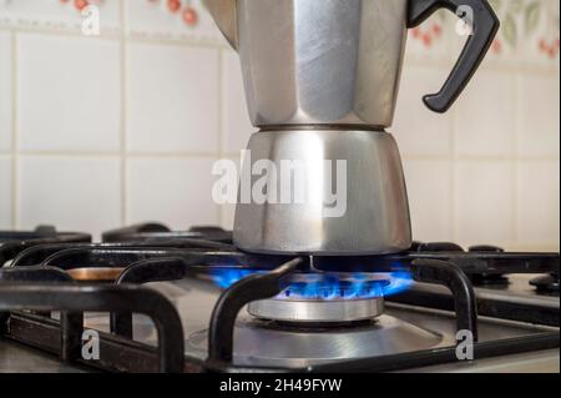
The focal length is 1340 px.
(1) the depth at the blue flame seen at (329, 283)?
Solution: 73.2 centimetres or so.
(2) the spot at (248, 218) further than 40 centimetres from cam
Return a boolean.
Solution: true
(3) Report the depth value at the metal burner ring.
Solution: Around 72.2 centimetres.
